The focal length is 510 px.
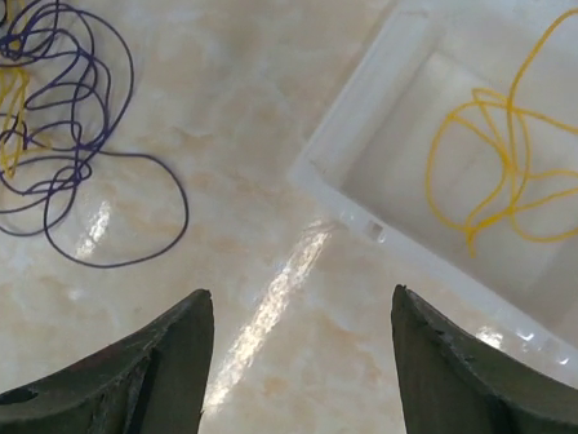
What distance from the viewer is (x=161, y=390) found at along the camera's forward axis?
0.310 feet

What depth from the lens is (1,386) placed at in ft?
1.09

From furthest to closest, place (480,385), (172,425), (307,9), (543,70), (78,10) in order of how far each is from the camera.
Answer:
(78,10) → (307,9) → (543,70) → (172,425) → (480,385)

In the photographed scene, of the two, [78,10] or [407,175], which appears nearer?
[407,175]

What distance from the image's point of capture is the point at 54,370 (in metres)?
0.33

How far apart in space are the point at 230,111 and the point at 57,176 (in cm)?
12.0

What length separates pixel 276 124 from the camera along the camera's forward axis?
0.31m

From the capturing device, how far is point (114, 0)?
32.7 cm

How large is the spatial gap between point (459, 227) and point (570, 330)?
0.08 metres

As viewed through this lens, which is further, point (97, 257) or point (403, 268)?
point (97, 257)

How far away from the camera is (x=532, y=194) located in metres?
0.28

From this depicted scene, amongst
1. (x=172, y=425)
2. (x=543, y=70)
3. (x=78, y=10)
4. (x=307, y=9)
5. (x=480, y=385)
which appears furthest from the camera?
(x=78, y=10)

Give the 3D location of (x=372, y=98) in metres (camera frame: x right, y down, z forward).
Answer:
(0.042, -0.060, 0.256)

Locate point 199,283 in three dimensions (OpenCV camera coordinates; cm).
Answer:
(-5.4, 4.1, 31.2)

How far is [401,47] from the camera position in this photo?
0.836 feet

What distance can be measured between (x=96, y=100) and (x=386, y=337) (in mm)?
232

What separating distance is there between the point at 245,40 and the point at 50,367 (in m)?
0.24

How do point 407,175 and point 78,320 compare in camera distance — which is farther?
point 78,320

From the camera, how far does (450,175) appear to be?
0.938ft

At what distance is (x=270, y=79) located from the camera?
1.011 ft

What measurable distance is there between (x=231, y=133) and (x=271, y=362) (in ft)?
0.46

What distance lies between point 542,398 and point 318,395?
24.1 centimetres

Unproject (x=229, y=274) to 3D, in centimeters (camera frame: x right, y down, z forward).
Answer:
(-3.6, 3.5, 30.9)
